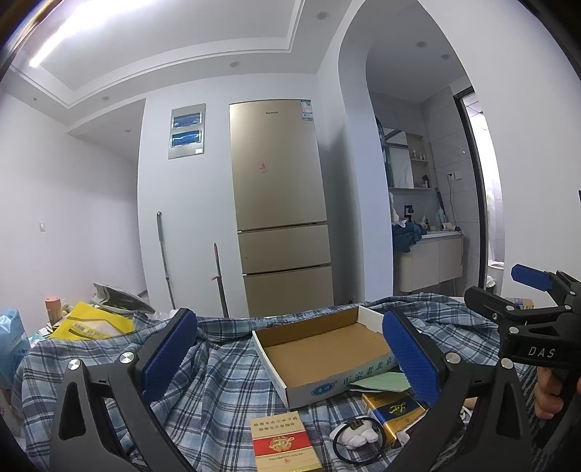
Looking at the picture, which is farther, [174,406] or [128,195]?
[128,195]

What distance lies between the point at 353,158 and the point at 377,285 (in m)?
0.877

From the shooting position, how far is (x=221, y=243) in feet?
5.558

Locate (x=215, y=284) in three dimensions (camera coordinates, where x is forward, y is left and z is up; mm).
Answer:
(1704, 596, -312)

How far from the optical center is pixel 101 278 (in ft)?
7.115

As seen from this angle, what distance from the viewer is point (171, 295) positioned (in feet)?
5.392

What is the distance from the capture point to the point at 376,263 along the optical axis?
1.428m

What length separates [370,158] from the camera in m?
1.378

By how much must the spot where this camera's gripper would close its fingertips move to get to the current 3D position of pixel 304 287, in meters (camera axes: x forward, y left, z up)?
(1.166, -0.084, -0.213)

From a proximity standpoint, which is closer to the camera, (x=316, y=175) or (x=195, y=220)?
(x=316, y=175)

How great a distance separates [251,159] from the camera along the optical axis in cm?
120.5

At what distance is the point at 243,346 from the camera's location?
0.408 m

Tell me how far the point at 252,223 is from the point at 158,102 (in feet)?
5.325

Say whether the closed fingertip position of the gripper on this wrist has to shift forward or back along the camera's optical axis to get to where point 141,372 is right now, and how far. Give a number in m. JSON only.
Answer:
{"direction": "back", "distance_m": 0.073}

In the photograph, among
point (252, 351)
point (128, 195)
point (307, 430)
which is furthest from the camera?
point (128, 195)

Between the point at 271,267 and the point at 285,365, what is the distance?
943mm

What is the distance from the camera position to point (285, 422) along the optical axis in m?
0.182

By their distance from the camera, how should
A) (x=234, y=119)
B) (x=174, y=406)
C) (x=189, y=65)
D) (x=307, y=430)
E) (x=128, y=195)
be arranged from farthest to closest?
(x=128, y=195), (x=189, y=65), (x=234, y=119), (x=174, y=406), (x=307, y=430)

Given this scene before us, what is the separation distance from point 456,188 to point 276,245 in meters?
1.843

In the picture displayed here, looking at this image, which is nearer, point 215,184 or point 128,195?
point 215,184

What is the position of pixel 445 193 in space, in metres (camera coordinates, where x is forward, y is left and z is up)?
(1.843, -1.595, 0.528)

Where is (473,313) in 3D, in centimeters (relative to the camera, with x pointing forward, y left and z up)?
(31.8, -36.7, -13.6)

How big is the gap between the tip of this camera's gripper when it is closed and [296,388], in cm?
15.8

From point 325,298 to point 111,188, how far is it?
10.655 feet

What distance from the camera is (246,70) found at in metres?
1.576

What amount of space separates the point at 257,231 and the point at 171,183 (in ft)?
3.199

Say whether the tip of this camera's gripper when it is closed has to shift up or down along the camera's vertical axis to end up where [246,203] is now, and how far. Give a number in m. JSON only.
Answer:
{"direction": "up", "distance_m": 0.270}
